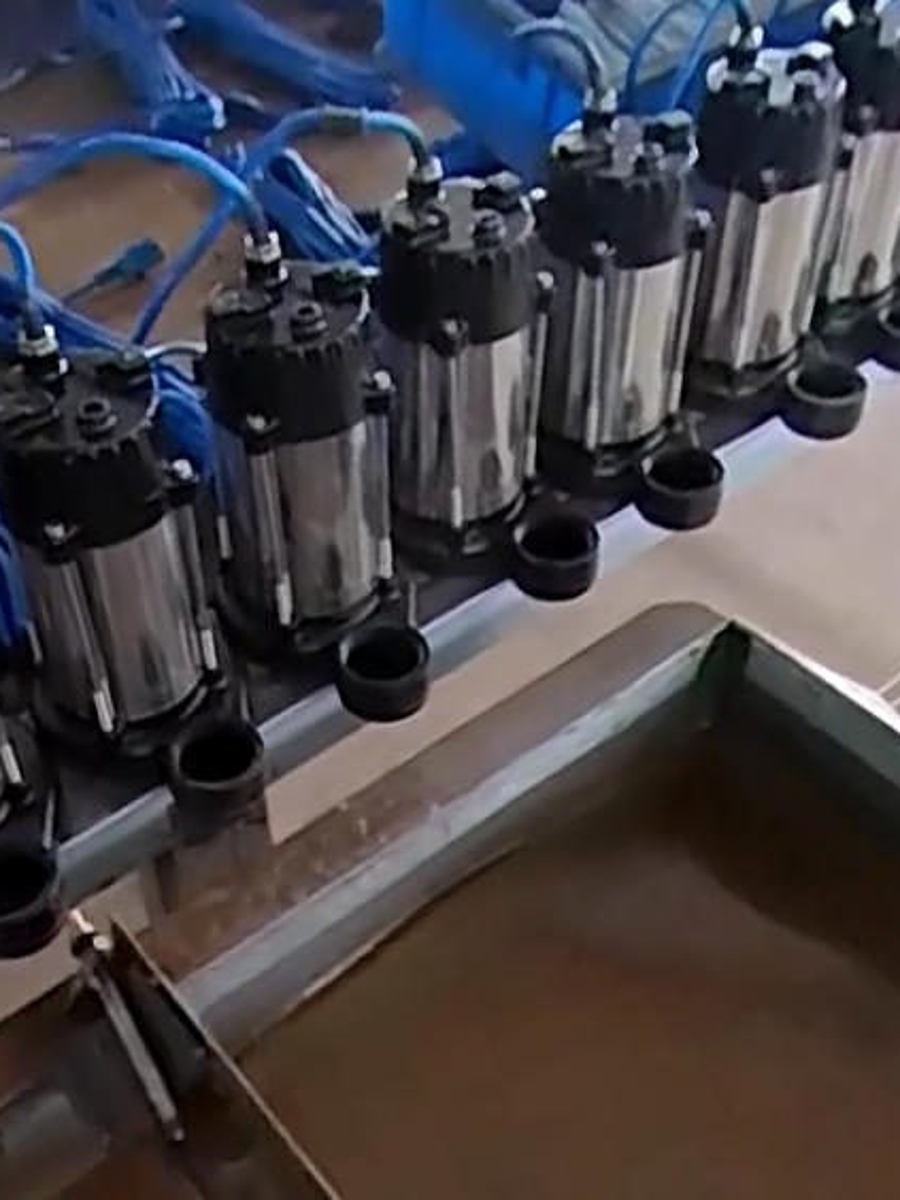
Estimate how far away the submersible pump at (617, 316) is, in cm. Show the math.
Edge pixels: (655, 115), (658, 525)
Physical size ≈ 26.6 cm
Size in pixels = √((658 − 655)² + (525 − 115)²) = 410 px
Focal length ≈ 1380 px
Depth = focal length × physical size / size in pixels = 1380 × 26.6 / 410 = 89.5 cm
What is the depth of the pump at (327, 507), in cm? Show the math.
Edge pixels: (272, 231), (340, 700)
Physical size ≈ 27.1 cm
Size in pixels = √((340 − 272)² + (700 − 231)²) = 474 px
Depth = focal length × physical size / size in pixels = 1380 × 27.1 / 474 = 78.9 cm
